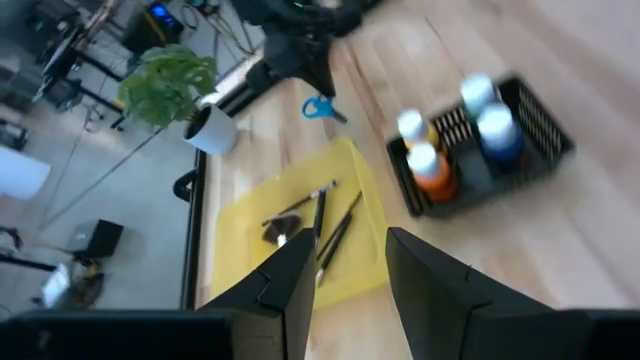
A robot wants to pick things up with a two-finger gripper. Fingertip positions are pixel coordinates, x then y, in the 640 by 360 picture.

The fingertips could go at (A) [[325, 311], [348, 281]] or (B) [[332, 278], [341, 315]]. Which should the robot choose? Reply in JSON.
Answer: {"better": "B", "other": "slips"}

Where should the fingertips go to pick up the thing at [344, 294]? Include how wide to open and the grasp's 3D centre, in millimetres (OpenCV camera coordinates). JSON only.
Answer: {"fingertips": [[346, 269], [352, 314]], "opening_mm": 53, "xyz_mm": [31, 128, 383]}

